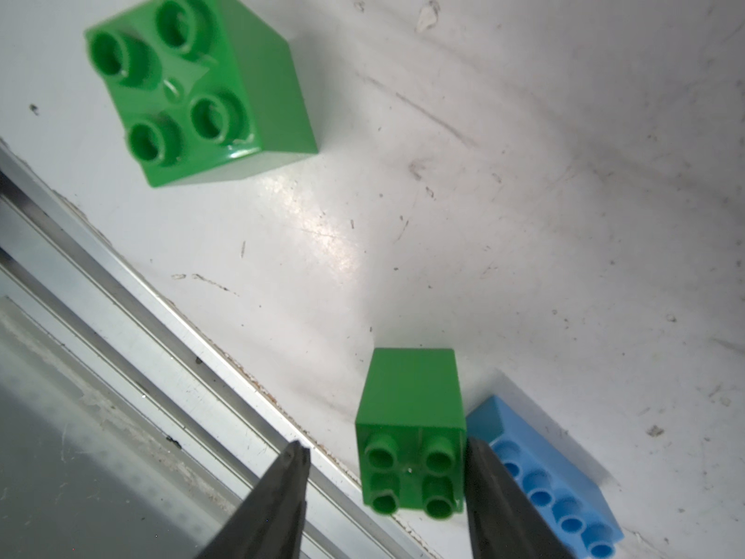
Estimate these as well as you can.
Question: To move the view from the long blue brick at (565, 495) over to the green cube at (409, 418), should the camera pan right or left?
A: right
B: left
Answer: B

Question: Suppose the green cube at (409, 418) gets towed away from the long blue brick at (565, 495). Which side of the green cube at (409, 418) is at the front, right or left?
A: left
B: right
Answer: A

